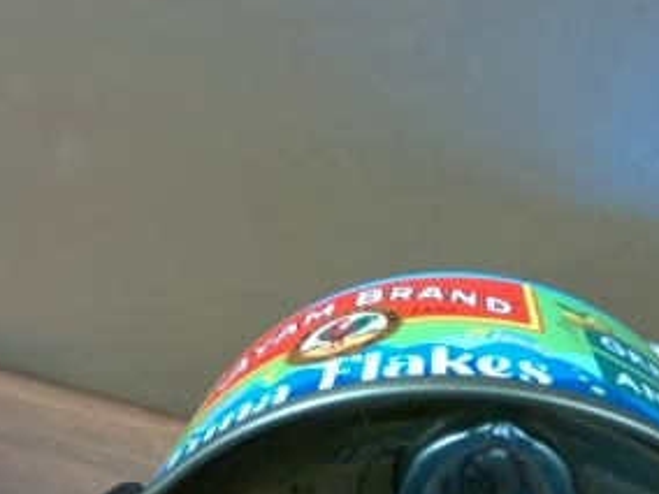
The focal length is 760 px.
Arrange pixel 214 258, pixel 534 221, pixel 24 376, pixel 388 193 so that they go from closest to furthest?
1. pixel 534 221
2. pixel 388 193
3. pixel 214 258
4. pixel 24 376

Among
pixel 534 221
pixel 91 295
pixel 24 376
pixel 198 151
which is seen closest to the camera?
pixel 534 221

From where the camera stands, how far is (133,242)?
318 mm

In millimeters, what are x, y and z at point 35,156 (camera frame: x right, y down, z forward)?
(-113, -36, 319)

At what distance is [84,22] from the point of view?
27.4cm

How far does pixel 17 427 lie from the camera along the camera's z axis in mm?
345

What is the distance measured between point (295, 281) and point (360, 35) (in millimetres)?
100

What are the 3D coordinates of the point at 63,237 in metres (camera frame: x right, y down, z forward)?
(-0.108, -0.004, 0.337)

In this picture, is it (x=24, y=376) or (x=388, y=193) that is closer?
(x=388, y=193)

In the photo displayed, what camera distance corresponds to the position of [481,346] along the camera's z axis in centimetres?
7.3

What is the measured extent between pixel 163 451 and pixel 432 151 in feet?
0.57

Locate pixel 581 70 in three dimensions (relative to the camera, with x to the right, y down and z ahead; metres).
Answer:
(0.069, -0.049, 0.199)

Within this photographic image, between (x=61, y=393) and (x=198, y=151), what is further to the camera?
(x=61, y=393)

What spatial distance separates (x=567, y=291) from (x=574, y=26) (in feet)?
0.28

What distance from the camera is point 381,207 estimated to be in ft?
0.83

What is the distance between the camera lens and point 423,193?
0.24 m

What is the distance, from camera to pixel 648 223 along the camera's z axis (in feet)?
0.69

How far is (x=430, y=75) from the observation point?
221 mm

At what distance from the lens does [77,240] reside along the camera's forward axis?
333mm

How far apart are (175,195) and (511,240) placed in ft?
0.43

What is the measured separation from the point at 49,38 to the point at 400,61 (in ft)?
0.44

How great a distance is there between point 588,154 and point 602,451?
0.519 ft

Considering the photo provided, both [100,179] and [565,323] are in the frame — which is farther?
[100,179]
